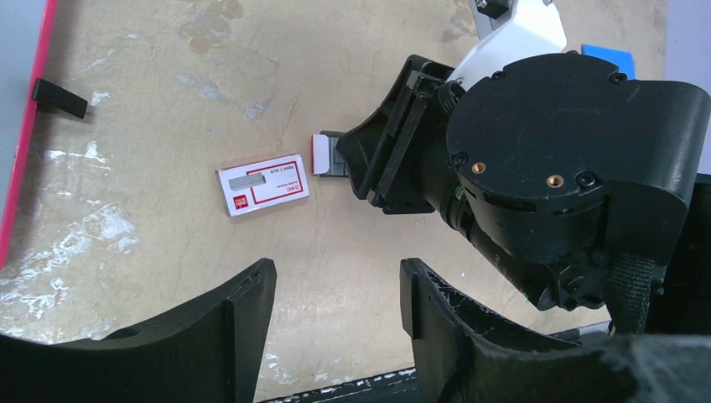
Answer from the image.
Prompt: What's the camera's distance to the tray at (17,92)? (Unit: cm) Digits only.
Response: 20.4

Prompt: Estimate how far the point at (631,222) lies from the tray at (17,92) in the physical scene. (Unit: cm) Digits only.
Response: 30.2

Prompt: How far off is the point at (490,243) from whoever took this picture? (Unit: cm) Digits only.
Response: 17.8

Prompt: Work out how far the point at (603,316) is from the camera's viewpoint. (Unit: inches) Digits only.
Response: 23.6

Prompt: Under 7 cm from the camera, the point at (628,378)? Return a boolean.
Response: true

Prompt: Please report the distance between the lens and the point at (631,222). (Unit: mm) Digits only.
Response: 105

